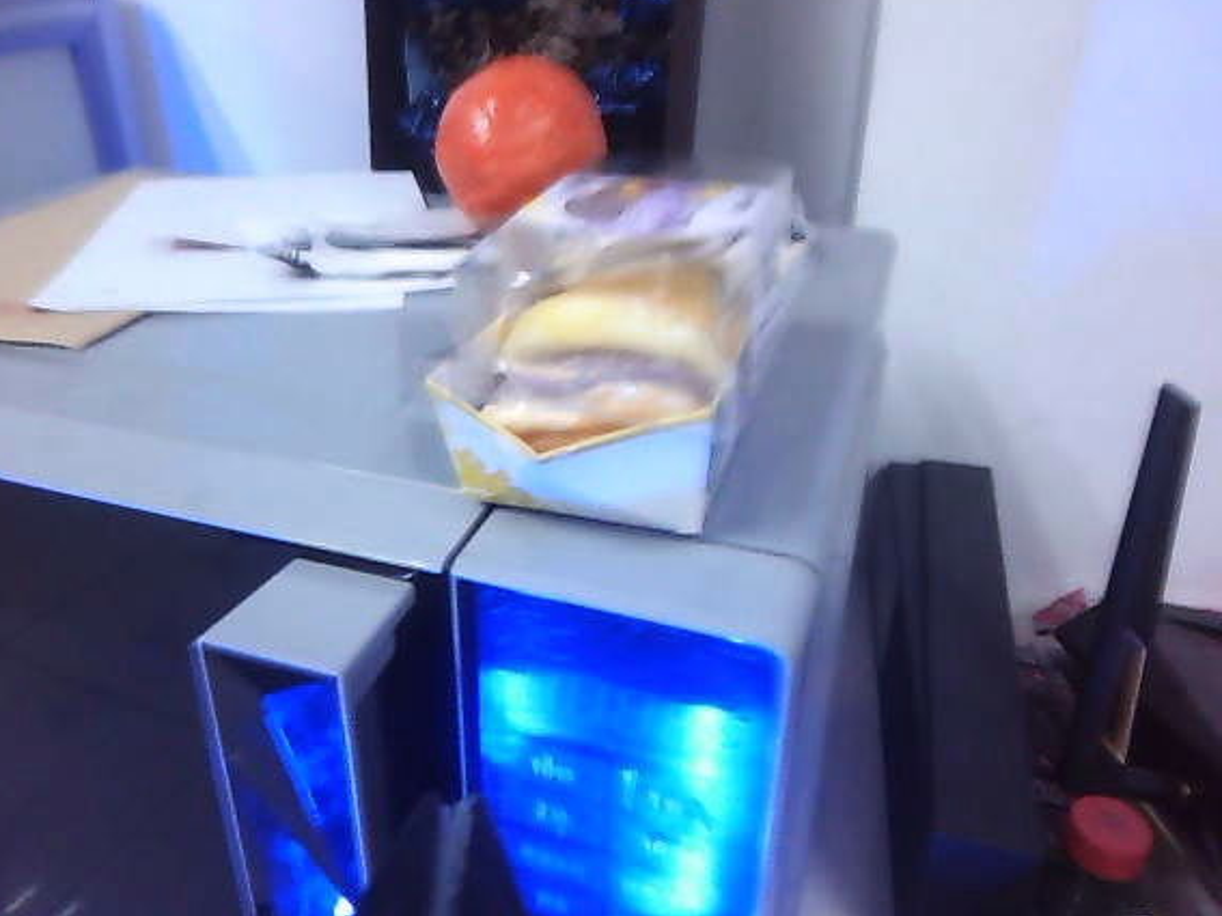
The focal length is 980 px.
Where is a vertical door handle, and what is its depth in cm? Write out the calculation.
Position in the image: (307, 748)
Edges: (212, 745), (385, 767)
Apparent span = √((385 - 212)² + (767 - 745)²) = 174 px
Actual span ≈ 3.9 cm
Distance = focal length · actual span / apparent span = 980 · 3.9 / 174 = 22.0 cm
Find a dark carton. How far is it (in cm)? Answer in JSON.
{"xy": [533, 24], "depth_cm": 65.3}
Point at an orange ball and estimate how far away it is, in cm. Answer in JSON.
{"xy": [522, 132], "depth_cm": 42.0}
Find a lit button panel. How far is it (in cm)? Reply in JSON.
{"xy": [623, 805], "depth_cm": 23.4}
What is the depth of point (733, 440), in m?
0.257
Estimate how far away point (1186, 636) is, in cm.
48.5
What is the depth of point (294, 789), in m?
0.219
